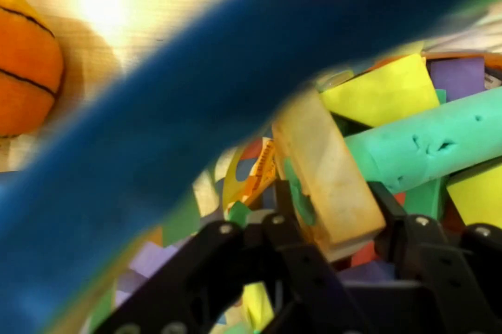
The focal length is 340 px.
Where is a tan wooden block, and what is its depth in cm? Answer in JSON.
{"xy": [325, 148], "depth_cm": 15.8}
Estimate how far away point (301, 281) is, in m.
0.087
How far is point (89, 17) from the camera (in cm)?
30.9
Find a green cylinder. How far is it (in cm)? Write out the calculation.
Location: (458, 135)
Opposite edges: (449, 102), (471, 166)
Size in the image = sqrt((471 - 449)^2 + (166 - 102)^2) = 68 px
Actual size: about 3.5 cm
Depth = focal length * actual size / size in the image = 340 * 3.5 / 68 = 17.5 cm
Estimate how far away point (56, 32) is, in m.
0.315
